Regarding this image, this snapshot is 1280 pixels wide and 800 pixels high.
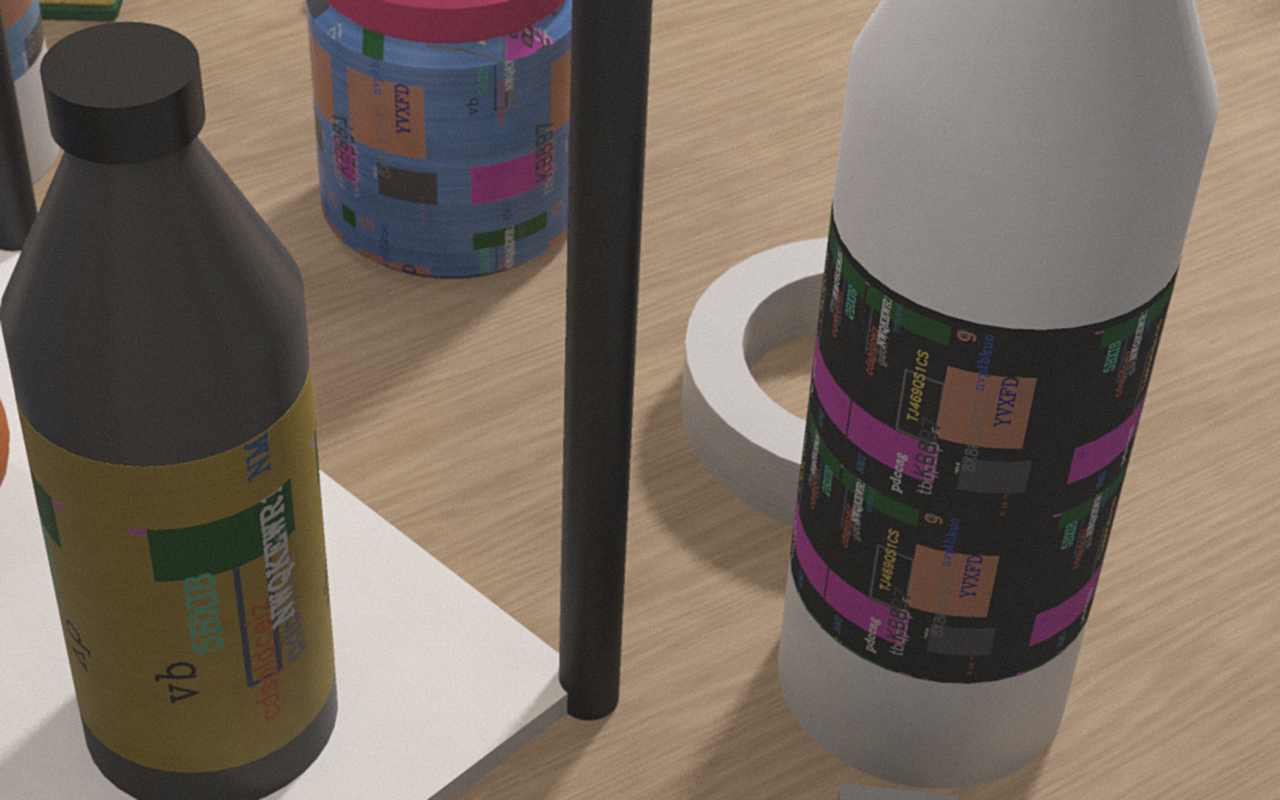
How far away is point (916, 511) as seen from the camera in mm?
487

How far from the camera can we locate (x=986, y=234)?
1.422 feet

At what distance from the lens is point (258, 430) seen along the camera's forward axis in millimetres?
454

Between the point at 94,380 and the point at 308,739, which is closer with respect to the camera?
the point at 94,380

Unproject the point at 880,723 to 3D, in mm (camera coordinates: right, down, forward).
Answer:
(59, 79, 536)

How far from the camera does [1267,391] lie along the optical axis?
0.67 meters

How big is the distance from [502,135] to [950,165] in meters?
0.25

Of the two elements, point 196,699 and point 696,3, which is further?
point 696,3

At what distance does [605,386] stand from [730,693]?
12.1 cm

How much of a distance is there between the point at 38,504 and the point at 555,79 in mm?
238

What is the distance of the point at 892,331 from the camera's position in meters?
0.46

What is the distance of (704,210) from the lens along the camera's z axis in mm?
723

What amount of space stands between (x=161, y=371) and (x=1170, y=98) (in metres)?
0.20

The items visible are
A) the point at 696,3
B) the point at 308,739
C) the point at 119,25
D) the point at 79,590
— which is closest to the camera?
the point at 119,25

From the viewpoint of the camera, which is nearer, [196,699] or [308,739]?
[196,699]

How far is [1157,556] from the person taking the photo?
611 mm

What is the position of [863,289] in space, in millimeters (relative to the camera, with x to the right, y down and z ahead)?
(47, -23, 463)

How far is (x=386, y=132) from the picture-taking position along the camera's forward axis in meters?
0.65

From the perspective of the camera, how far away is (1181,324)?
68.8 centimetres

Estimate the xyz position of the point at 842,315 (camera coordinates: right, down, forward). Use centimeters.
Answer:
(4.4, -1.8, 47.5)

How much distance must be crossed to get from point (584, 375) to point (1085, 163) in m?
0.12

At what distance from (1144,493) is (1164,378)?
0.05 m

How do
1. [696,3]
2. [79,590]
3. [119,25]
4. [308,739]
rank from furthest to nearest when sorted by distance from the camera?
[696,3] > [308,739] > [79,590] > [119,25]
